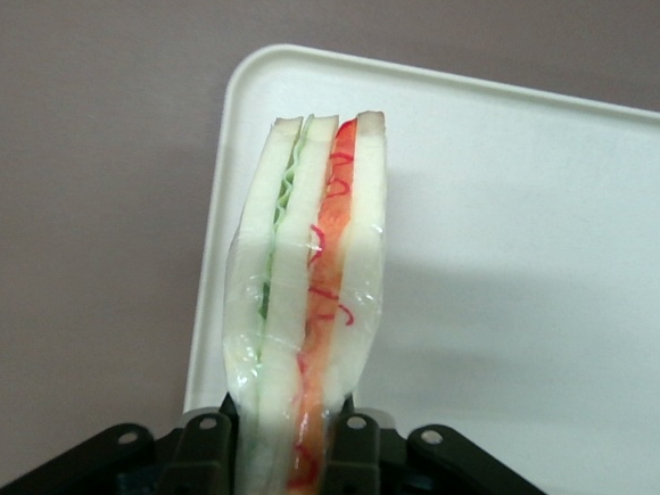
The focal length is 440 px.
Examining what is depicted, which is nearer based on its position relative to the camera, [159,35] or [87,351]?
[159,35]

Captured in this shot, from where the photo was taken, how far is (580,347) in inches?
11.22

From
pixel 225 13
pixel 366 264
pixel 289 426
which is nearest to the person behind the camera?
pixel 289 426

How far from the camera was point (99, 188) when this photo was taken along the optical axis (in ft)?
0.896

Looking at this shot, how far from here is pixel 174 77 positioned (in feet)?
0.865

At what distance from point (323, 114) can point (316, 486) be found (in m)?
0.207

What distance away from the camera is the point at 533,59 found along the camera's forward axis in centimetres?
26.0

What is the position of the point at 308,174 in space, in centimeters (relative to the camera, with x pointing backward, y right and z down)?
(-15.6, -0.7, -2.6)

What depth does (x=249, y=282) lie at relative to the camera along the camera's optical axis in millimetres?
136

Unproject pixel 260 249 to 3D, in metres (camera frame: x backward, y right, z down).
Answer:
(-0.141, -0.022, 0.001)

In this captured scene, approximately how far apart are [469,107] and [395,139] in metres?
0.048

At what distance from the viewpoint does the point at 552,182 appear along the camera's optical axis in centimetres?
27.0

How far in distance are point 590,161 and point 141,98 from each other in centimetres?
27.5

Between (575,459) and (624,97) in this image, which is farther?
(575,459)

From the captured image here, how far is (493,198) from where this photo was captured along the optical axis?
27.1cm

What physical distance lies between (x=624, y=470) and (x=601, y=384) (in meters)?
0.065

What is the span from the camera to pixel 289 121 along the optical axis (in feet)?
0.572

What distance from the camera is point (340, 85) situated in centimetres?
26.1

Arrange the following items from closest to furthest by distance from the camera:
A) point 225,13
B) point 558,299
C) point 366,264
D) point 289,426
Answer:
point 289,426, point 366,264, point 225,13, point 558,299

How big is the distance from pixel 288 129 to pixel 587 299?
22.5cm

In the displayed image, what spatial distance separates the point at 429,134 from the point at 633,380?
20.9cm

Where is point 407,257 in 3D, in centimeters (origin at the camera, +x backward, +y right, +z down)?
(-27.6, 4.9, 0.6)
